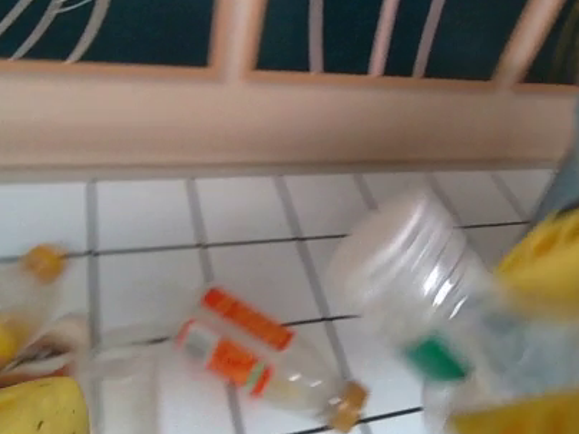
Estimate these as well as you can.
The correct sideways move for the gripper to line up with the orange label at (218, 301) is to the left.
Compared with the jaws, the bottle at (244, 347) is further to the left in the image.
